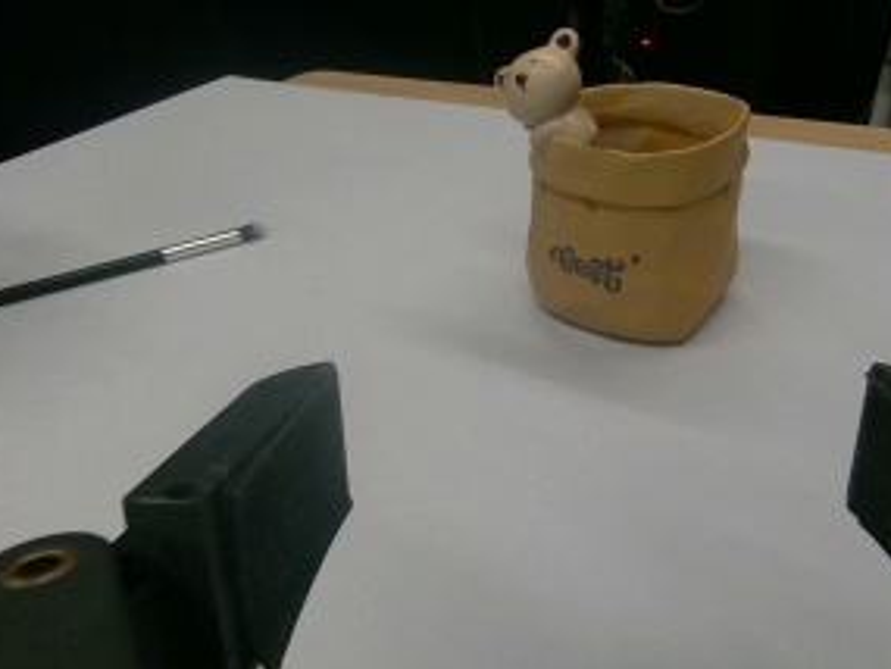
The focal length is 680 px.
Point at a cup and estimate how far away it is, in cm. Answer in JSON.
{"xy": [636, 211], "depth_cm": 22.7}
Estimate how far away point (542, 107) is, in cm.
22.7
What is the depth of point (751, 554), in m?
0.185
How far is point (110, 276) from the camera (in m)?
0.348
